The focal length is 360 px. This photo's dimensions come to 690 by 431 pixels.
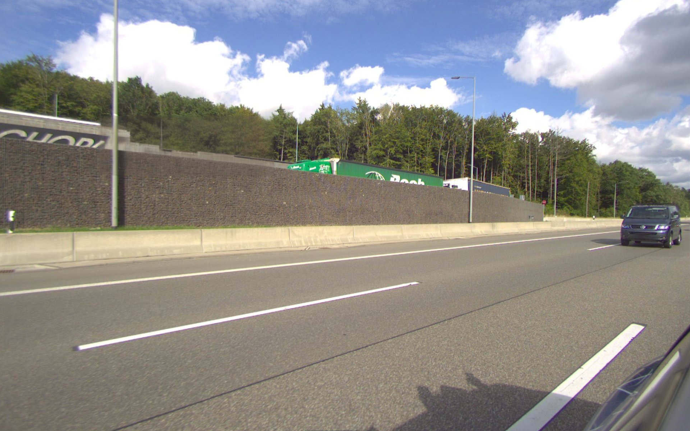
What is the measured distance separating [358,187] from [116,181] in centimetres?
1278

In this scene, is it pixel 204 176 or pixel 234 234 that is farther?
pixel 204 176

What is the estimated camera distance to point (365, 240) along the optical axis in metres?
17.0

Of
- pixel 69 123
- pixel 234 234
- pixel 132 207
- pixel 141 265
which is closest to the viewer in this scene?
pixel 141 265

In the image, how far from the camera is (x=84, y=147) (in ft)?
42.4

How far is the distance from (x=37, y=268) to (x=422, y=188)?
22.0 meters

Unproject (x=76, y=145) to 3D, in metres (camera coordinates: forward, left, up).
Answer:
(15.41, 11.71, 2.92)

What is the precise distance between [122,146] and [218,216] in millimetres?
5552

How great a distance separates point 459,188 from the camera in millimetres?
29264

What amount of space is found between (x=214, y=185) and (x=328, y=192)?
658 centimetres

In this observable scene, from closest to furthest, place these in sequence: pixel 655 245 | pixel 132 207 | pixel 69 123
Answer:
pixel 132 207 < pixel 69 123 < pixel 655 245

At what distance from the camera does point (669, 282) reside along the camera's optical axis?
7832mm

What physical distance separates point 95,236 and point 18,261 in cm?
172

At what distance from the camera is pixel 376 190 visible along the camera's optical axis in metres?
23.0

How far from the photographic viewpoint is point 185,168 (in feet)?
50.2

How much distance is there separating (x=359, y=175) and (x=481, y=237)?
9.86 metres

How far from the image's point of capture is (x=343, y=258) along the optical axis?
1132 cm

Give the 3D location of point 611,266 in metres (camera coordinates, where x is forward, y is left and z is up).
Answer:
(10.11, -7.45, -1.37)

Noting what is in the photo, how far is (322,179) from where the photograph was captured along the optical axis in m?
20.1

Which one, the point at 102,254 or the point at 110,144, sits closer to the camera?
the point at 102,254

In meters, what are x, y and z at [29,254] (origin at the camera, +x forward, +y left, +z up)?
(9.18, 8.16, -0.96)

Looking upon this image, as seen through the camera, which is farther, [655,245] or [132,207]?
[655,245]

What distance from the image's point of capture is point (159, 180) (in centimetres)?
1467
